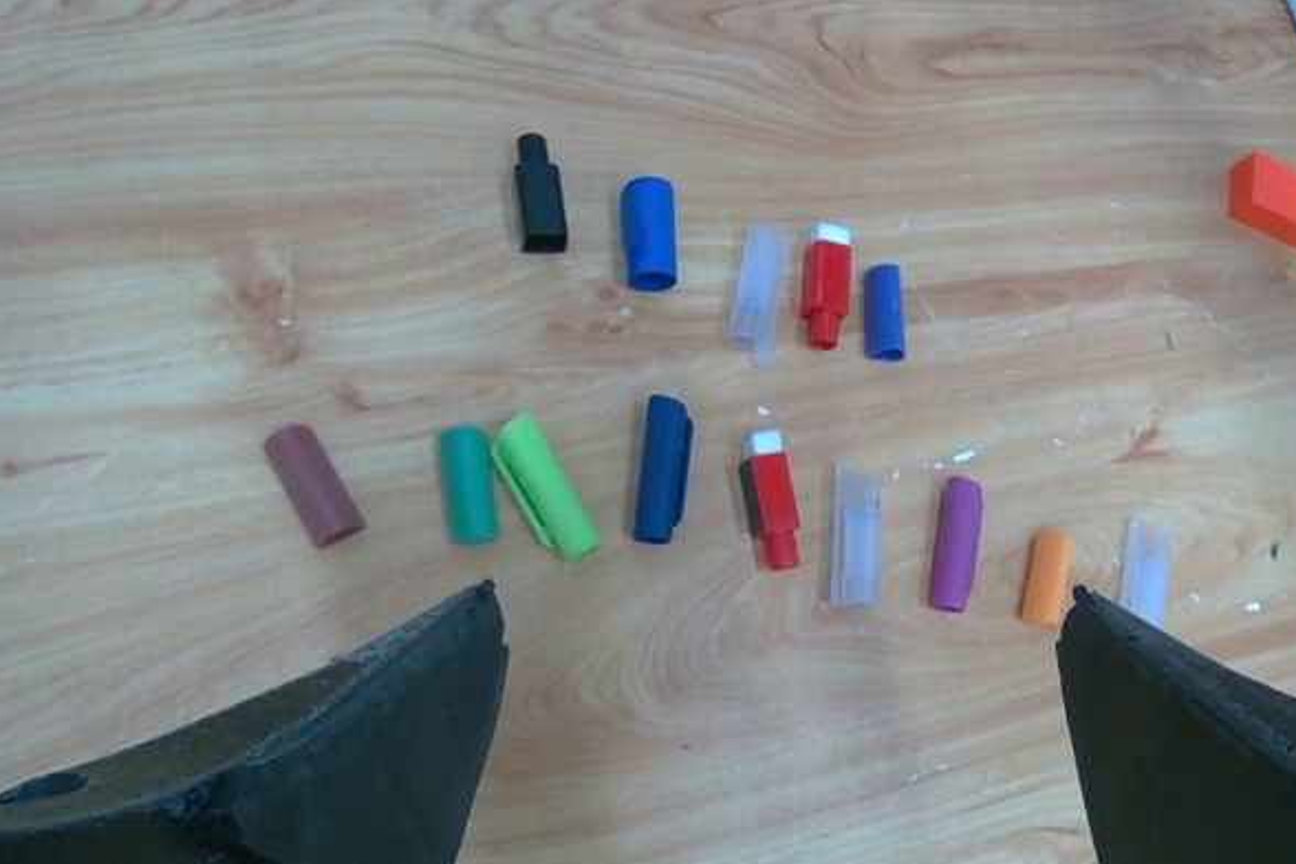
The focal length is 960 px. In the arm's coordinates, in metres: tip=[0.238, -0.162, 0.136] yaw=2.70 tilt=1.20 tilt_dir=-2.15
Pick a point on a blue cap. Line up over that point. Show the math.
Blue cap: pixel (649, 221)
Spot straight below the gripper: (635, 685)
Gap right in the image ≈ -0.007 m
Gap up in the image ≈ 0.132 m
Image right, in the arm's axes = (cos(yaw), sin(yaw)) = (cos(2.70), sin(2.70)) = (-0.904, 0.427)
Image up, in the arm's axes = (-sin(yaw), cos(yaw)) = (-0.427, -0.904)
Move = gap right * image right + gap up * image up = -0.007 * (-0.904, 0.427) + 0.132 * (-0.427, -0.904) = (-0.050, -0.122) m
Goal = tip + move = (0.238, -0.162) + (-0.050, -0.122) = (0.188, -0.284) m
Length of the move = sqrt((-0.050)^2 + (-0.122)^2) = 0.132 m
Already lined up (within 0.02 m)? 0.132 >= 0.02, so no
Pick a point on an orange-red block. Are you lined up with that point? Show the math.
Orange-red block: pixel (1286, 203)
Spot straight below the gripper: (635, 685)
Gap right in the image ≈ 0.248 m
Gap up in the image ≈ 0.197 m
Image right, in the arm's axes = (cos(yaw), sin(yaw)) = (cos(2.70), sin(2.70)) = (-0.904, 0.427)
Image up, in the arm's axes = (-sin(yaw), cos(yaw)) = (-0.427, -0.904)
Move = gap right * image right + gap up * image up = 0.248 * (-0.904, 0.427) + 0.197 * (-0.427, -0.904) = (-0.308, -0.072) m
Goal = tip + move = (0.238, -0.162) + (-0.308, -0.072) = (-0.070, -0.234) m
Length of the move = sqrt((-0.308)^2 + (-0.072)^2) = 0.316 m
Lined up (within 0.02 m)? 0.316 >= 0.02, so no
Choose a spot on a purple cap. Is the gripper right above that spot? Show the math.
Purple cap: pixel (959, 512)
Spot straight below the gripper: (635, 685)
Gap right in the image ≈ 0.097 m
Gap up in the image ≈ 0.056 m
Image right, in the arm's axes = (cos(yaw), sin(yaw)) = (cos(2.70), sin(2.70)) = (-0.904, 0.427)
Image up, in the arm's axes = (-sin(yaw), cos(yaw)) = (-0.427, -0.904)
Move = gap right * image right + gap up * image up = 0.097 * (-0.904, 0.427) + 0.056 * (-0.427, -0.904) = (-0.112, -0.009) m
Goal = tip + move = (0.238, -0.162) + (-0.112, -0.009) = (0.126, -0.171) m
Length of the move = sqrt((-0.112)^2 + (-0.009)^2) = 0.112 m
Lined up (within 0.02 m)? 0.112 >= 0.02, so no
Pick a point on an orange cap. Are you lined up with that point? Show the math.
Orange cap: pixel (1045, 589)
Spot straight below the gripper: (635, 685)
Gap right in the image ≈ 0.129 m
Gap up in the image ≈ 0.034 m
Image right, in the arm's axes = (cos(yaw), sin(yaw)) = (cos(2.70), sin(2.70)) = (-0.904, 0.427)
Image up, in the arm's axes = (-sin(yaw), cos(yaw)) = (-0.427, -0.904)
Move = gap right * image right + gap up * image up = 0.129 * (-0.904, 0.427) + 0.034 * (-0.427, -0.904) = (-0.131, 0.024) m
Goal = tip + move = (0.238, -0.162) + (-0.131, 0.024) = (0.107, -0.138) m
Length of the move = sqrt((-0.131)^2 + 0.024^2) = 0.133 m
Lined up (within 0.02 m)? 0.133 >= 0.02, so no
